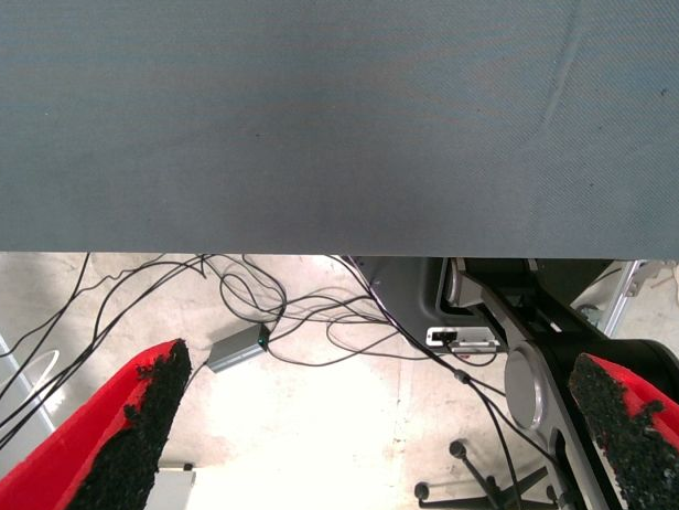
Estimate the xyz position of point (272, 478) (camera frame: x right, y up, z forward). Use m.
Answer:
(-0.298, -0.999, 1.894)

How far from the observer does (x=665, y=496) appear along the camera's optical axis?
0.224 feet

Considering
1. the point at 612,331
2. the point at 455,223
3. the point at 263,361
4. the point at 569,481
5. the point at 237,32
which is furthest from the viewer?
the point at 263,361

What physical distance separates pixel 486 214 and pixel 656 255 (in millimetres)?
100

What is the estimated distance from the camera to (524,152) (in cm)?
19.7

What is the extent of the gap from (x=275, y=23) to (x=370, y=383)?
4.935 feet

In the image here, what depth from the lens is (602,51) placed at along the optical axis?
6.84 inches

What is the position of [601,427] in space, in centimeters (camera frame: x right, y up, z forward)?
(5.3, -3.5, 8.6)

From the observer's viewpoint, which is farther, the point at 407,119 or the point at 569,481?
the point at 569,481

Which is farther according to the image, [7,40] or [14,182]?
[14,182]

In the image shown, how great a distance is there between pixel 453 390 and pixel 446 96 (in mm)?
1556

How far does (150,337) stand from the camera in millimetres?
1451

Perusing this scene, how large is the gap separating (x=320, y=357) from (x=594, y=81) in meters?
1.389

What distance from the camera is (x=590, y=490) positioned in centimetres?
40.2

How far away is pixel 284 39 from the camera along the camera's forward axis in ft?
0.562

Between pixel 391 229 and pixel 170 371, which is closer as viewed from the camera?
pixel 170 371

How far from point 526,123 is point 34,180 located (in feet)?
0.753

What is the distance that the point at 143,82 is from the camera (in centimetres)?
18.0

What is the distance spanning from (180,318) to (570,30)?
141.0 centimetres

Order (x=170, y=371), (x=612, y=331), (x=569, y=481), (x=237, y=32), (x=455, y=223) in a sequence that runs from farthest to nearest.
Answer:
(x=612, y=331) → (x=569, y=481) → (x=455, y=223) → (x=237, y=32) → (x=170, y=371)

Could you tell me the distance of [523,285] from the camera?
31.63 inches

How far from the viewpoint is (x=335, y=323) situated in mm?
1405

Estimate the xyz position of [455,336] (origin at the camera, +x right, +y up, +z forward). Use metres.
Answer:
(0.276, -0.193, 1.013)
